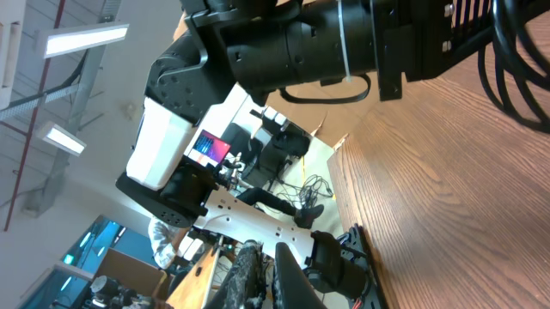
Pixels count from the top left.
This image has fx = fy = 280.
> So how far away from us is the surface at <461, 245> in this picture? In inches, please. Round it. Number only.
17
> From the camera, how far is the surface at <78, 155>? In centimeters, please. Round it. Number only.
407
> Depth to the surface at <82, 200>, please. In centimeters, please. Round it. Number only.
434
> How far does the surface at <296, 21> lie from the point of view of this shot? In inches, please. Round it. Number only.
7
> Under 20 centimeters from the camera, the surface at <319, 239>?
no
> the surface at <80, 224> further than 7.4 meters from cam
no
